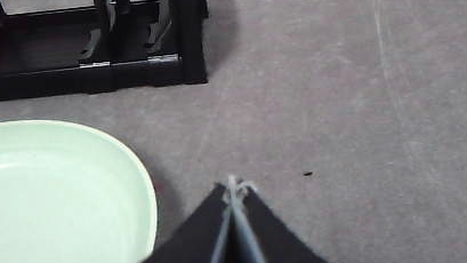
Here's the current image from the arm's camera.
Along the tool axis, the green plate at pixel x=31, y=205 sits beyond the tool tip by 138 millimeters.
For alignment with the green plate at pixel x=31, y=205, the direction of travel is left.
